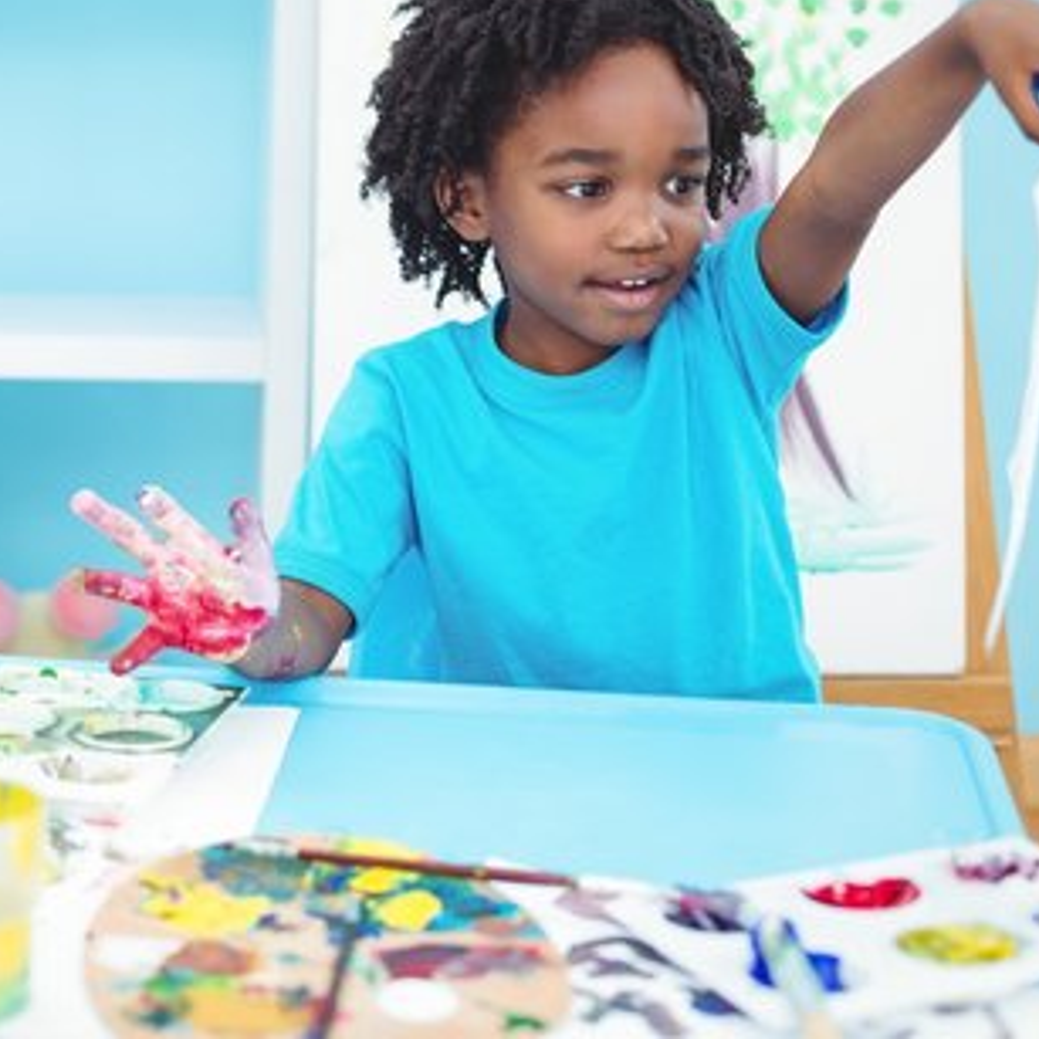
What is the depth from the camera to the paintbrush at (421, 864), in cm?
90.9
